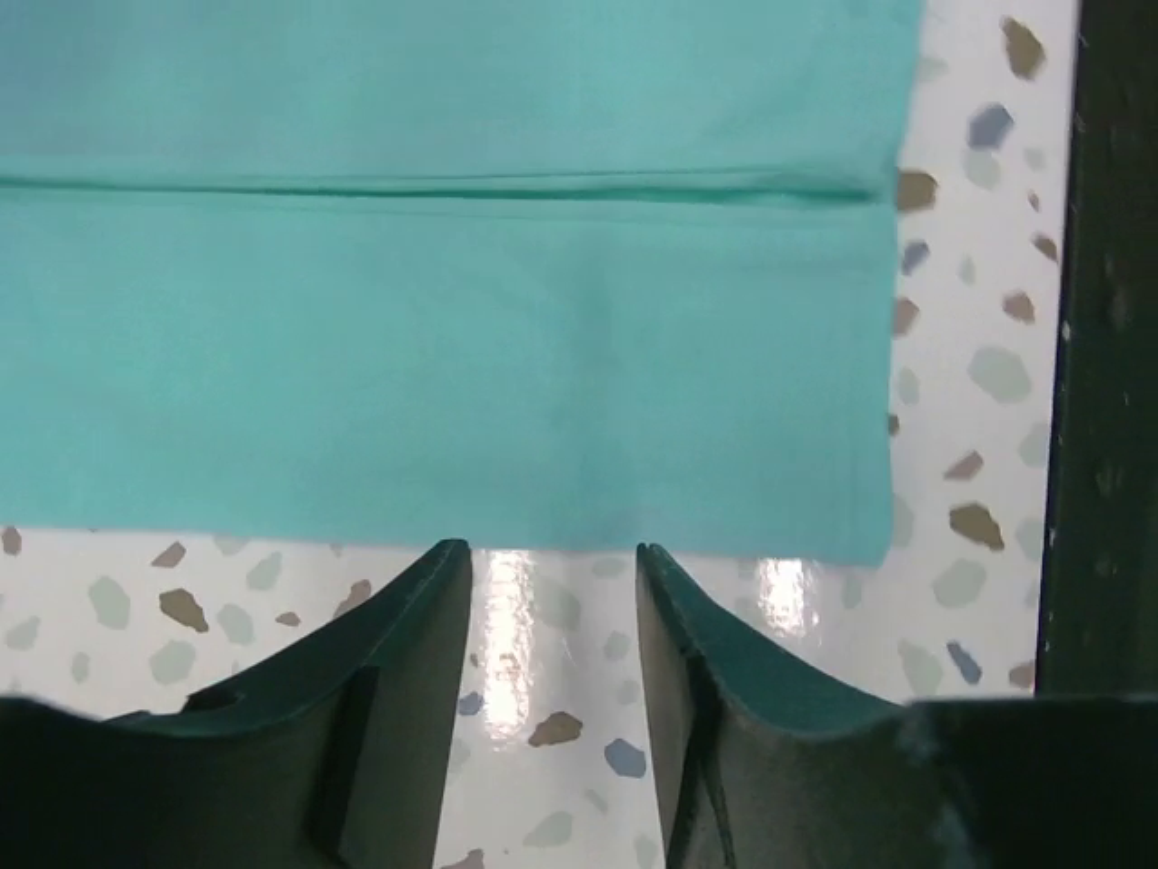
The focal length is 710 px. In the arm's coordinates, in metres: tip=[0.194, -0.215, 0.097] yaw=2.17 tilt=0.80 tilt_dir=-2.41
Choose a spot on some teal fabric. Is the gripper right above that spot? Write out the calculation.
Teal fabric: at (500, 272)
Where the gripper would land: (597, 501)
Gap right in the picture ≈ -0.033 m
Gap up in the picture ≈ 0.076 m
Picture right, in the arm's axes = (cos(yaw), sin(yaw)) = (cos(2.17), sin(2.17)) = (-0.564, 0.826)
Picture up, in the arm's axes = (-sin(yaw), cos(yaw)) = (-0.826, -0.564)
Move = gap right × picture right + gap up × picture up = -0.033 × (-0.564, 0.826) + 0.076 × (-0.826, -0.564) = (-0.044, -0.070) m
Target = tip + move = (0.194, -0.215) + (-0.044, -0.070) = (0.150, -0.285) m
Length of the move = √((-0.044)² + (-0.070)²) = 0.083 m
Lined up (within 0.02 m)? 0.083 ≥ 0.02, so no
